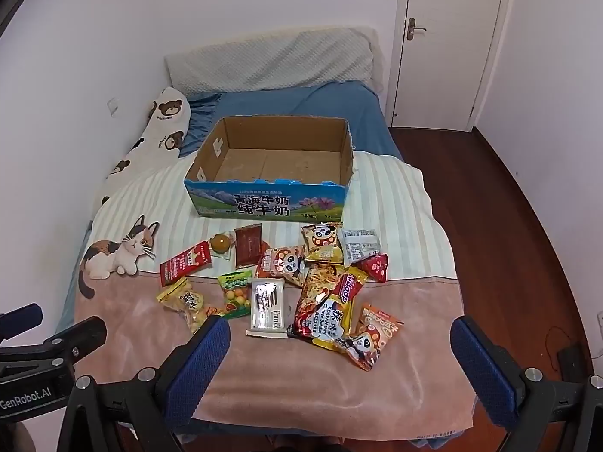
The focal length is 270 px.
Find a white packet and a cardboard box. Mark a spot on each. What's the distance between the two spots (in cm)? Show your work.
White packet: at (359, 244), depth: about 53.3 cm
Cardboard box: at (256, 167), depth: about 64.7 cm
Gap across the image: about 32.3 cm
Depth gap = 64.7 - 53.3 = 11.4 cm
Total distance = sqrt(gap across the image^2 + depth gap^2) = sqrt(32.3^2 + 11.4^2) = 34.3 cm
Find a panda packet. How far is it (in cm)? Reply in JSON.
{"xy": [376, 326], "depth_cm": 43.3}
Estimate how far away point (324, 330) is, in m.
0.449
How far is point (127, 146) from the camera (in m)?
1.104
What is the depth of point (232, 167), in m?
0.636
